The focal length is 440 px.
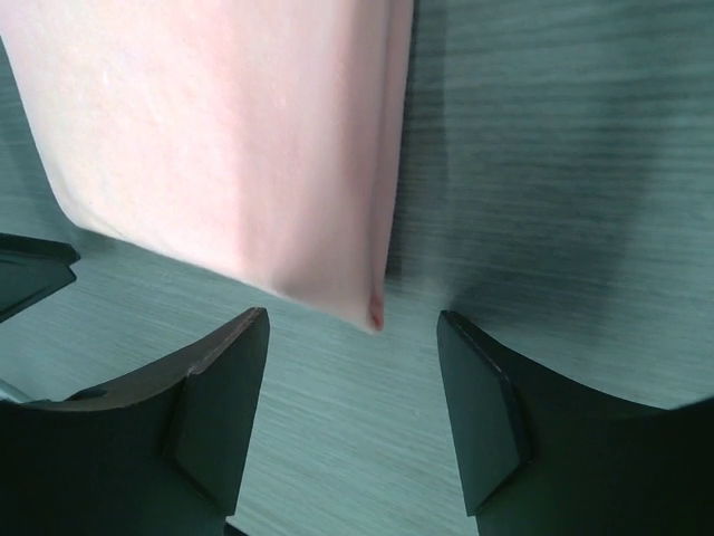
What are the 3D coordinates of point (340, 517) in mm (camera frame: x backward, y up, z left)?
(-232, -133, 10)

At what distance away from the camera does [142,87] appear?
0.512 ft

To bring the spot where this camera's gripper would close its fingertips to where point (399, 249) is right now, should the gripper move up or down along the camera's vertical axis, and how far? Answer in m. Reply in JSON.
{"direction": "up", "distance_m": 0.024}

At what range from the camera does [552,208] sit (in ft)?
0.398

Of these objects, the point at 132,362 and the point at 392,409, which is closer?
the point at 392,409

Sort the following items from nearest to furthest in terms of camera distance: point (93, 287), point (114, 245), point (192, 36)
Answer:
point (192, 36) → point (114, 245) → point (93, 287)

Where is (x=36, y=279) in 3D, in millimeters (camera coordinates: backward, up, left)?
(-218, -6, 163)

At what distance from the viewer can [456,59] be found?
0.120 metres

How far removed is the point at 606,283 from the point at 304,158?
9.3cm

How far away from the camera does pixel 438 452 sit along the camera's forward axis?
0.177m

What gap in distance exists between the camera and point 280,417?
226 millimetres

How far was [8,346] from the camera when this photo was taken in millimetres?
424

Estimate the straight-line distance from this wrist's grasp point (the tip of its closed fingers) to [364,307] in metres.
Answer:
0.010

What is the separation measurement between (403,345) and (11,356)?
17.88 inches

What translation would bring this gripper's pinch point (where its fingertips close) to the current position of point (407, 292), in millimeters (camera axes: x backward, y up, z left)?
(-7, 9, -20)

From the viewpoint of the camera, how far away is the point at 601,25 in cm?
10.1

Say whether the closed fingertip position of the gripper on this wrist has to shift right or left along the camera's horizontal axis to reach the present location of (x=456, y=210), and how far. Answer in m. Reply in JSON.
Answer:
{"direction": "right", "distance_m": 0.033}

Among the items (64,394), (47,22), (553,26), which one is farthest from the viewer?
(64,394)

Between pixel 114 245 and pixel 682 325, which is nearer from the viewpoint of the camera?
pixel 682 325

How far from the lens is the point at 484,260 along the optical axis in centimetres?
13.7

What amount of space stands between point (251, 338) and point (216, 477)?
0.039 meters

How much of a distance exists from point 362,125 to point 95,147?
5.07 inches

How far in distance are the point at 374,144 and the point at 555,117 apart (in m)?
0.048

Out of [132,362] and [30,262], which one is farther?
[132,362]

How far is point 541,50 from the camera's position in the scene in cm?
10.9

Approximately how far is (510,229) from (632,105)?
0.141ft

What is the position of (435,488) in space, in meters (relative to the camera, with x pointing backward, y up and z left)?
(-0.186, -0.095, -0.033)
